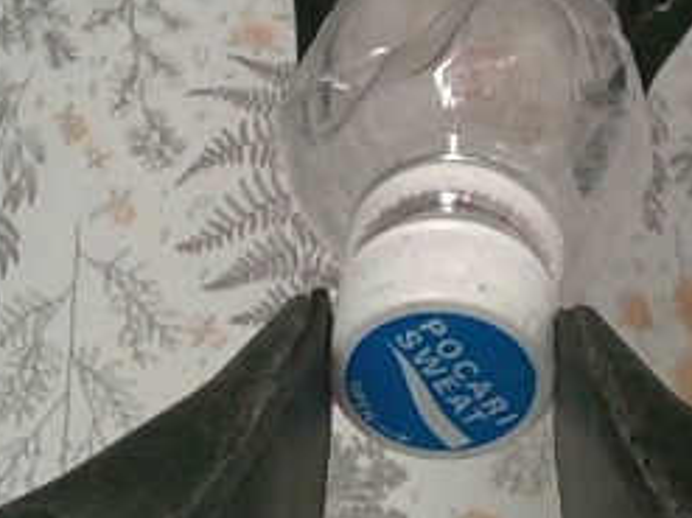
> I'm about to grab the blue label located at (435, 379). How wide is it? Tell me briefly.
Close to 24 millimeters.
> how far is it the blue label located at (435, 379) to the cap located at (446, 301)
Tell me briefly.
Looks like 12 millimeters.
